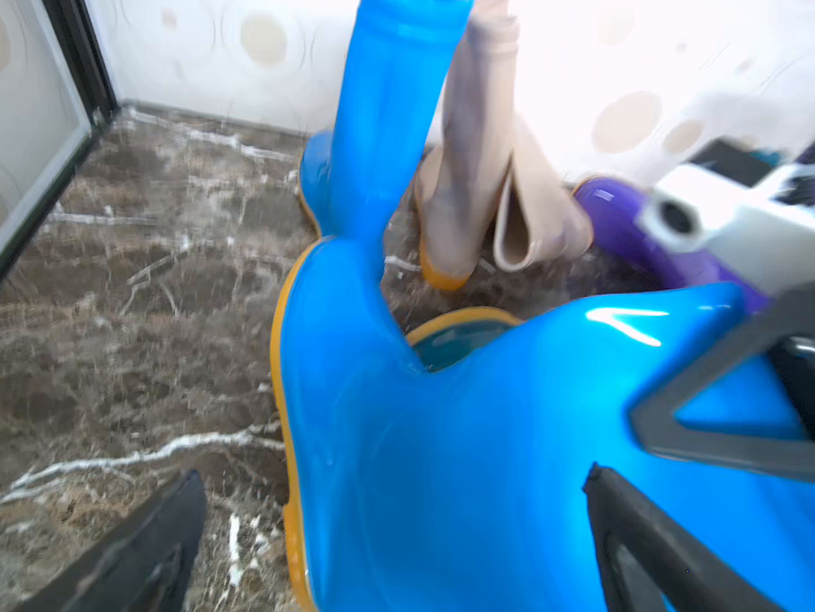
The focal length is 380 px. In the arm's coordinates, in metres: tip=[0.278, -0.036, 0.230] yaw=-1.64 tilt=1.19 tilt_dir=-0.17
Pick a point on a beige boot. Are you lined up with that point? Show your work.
Beige boot: pixel (463, 169)
Going straight down, the gripper lands at: (317, 572)
Error right in the picture ≈ 0.079 m
Error up in the picture ≈ 0.251 m
Picture right, in the arm's axes = (cos(yaw), sin(yaw)) = (cos(-1.64), sin(-1.64)) = (-0.069, -0.998)
Picture up, in the arm's axes = (-sin(yaw), cos(yaw)) = (0.998, -0.069)
Move = error right × picture right + error up × picture up = 0.079 × (-0.069, -0.998) + 0.251 × (0.998, -0.069) = (0.245, -0.096) m
Target = tip + move = (0.278, -0.036) + (0.245, -0.096) = (0.523, -0.132) m
Length of the move = √(0.245² + (-0.096)²) = 0.263 m
Lined up (within 0.02 m)? 0.263 ≥ 0.02, so no
